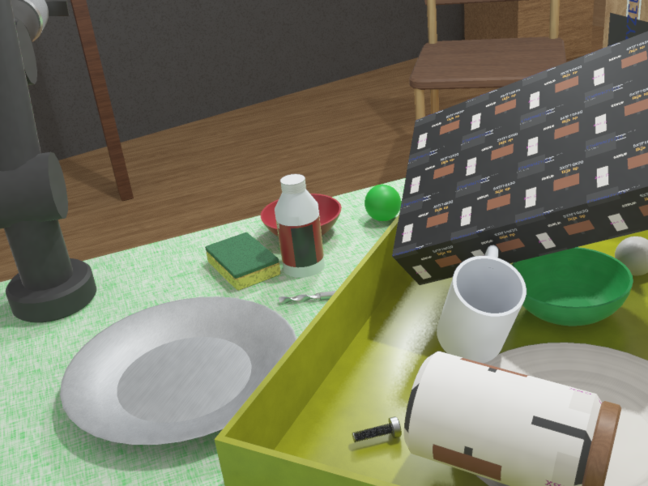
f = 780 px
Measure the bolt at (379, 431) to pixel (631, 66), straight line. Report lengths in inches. 17.2
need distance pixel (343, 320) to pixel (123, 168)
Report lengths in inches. 82.8
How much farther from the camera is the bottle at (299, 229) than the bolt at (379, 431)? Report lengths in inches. 9.8
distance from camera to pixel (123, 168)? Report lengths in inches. 108.7
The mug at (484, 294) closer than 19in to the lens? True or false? False.
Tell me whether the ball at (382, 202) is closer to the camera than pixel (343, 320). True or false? False.
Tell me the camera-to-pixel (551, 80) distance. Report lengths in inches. 32.9
